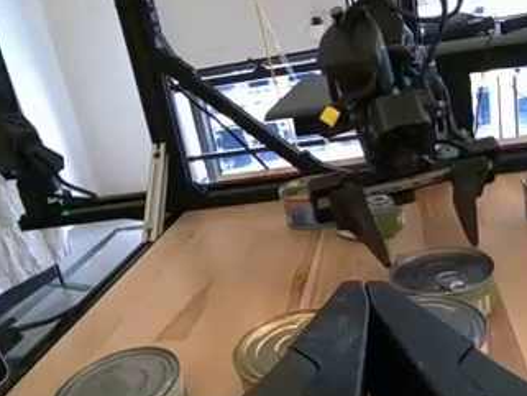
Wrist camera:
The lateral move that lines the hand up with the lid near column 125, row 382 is 13.6cm left.
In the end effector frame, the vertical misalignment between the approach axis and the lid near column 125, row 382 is 17.2cm down.
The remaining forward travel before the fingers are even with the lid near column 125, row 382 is 19.4cm.
